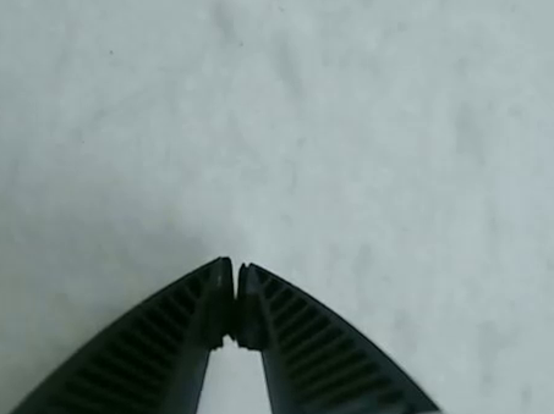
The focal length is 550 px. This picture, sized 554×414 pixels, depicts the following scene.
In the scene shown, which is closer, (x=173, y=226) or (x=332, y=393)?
(x=332, y=393)

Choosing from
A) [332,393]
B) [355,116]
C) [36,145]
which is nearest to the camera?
[332,393]

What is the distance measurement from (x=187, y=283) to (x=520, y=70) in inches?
4.95

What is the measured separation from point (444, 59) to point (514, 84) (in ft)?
0.088

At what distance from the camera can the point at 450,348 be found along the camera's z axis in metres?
0.168

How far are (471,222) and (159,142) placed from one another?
97 millimetres

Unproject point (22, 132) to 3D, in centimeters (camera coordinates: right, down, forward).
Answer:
(-6.1, -1.8, 13.1)

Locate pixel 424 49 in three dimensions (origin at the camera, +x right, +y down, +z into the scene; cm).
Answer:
(4.3, -4.6, 16.1)

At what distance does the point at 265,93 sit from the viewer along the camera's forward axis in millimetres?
147

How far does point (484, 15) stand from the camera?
0.169 metres

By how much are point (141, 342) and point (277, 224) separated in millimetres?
57

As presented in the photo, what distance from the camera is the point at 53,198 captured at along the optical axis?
13.2 centimetres

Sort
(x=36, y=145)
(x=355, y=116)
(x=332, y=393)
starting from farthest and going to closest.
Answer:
(x=355, y=116)
(x=36, y=145)
(x=332, y=393)

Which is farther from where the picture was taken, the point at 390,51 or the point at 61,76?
the point at 390,51

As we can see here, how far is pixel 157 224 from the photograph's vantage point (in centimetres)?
13.9

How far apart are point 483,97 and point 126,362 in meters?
0.130

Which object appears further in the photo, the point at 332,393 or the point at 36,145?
the point at 36,145

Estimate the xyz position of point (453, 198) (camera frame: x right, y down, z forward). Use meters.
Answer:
(0.053, -0.003, 0.167)

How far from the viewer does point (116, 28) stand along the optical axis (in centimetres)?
13.7

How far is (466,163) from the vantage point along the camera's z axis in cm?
16.8

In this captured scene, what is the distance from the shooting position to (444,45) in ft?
0.537

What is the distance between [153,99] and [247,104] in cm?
2.4

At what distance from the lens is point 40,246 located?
5.17 inches
